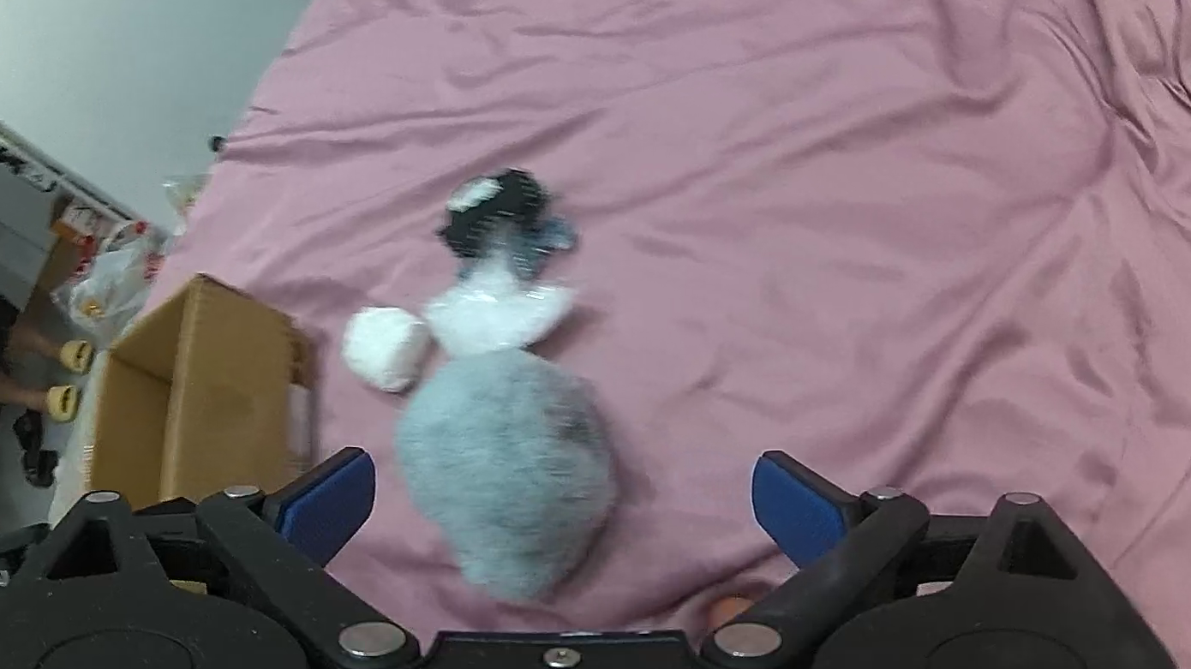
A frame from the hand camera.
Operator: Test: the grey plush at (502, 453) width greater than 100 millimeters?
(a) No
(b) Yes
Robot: a
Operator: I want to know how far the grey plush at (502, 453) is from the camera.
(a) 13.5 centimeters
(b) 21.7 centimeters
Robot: b
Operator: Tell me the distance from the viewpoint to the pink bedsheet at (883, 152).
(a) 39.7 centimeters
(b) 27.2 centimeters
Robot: b
